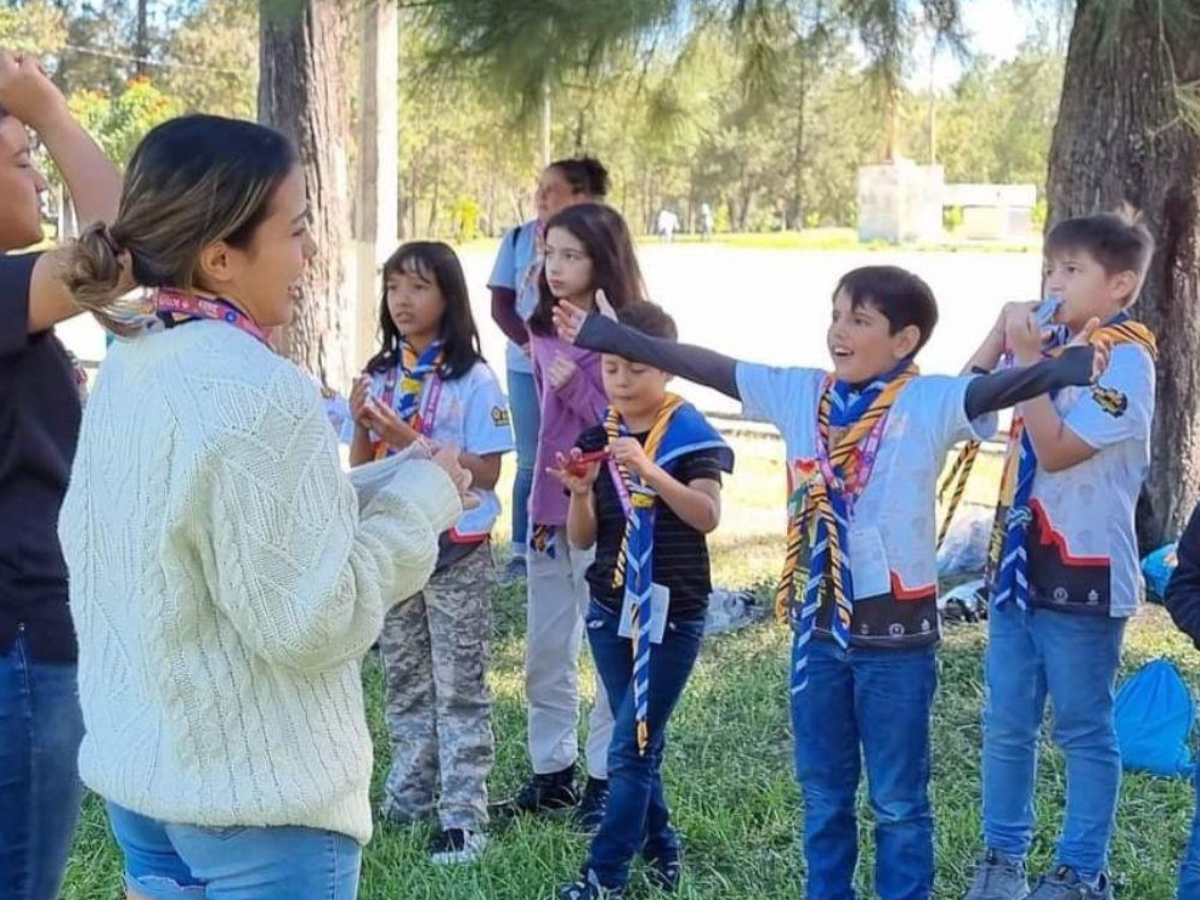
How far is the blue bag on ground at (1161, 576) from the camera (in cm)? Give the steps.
Edge pixels: (1171, 542), (1150, 602)
Physical size ≈ 24.1 cm
Size in the image = sqrt((1171 - 1150)^2 + (602 - 542)^2) = 64 px
Focal length ≈ 1490 px
Distance = focal length * physical size / size in the image = 1490 * 24.1 / 64 = 561.1 cm
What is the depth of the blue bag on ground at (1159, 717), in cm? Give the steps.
Edge pixels: (1157, 658), (1157, 776)
Physical size ≈ 33.4 cm
Size in the image = 776 - 658 = 118 px
Distance = focal length * physical size / size in the image = 1490 * 33.4 / 118 = 421.7 cm
